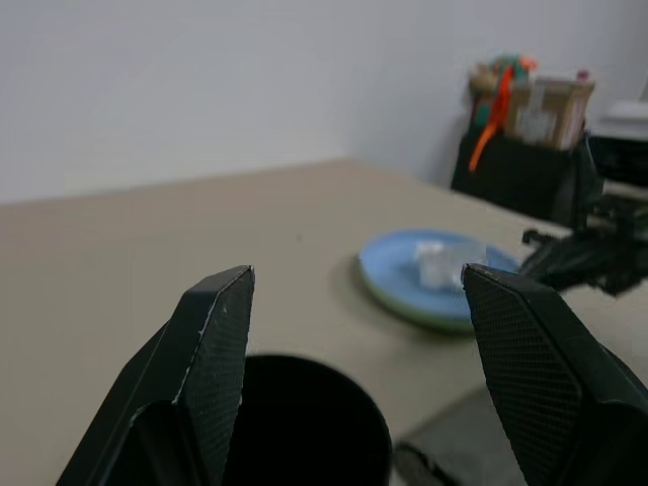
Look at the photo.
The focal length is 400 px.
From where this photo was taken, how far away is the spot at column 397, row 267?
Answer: 18.3 in
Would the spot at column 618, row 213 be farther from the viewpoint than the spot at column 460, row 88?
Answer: no
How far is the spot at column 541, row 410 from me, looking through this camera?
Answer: 2.7 in
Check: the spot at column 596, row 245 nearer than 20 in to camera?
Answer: yes
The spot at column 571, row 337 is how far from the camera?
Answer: 2.6 in
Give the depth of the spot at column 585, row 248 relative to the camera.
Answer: 9.4 in
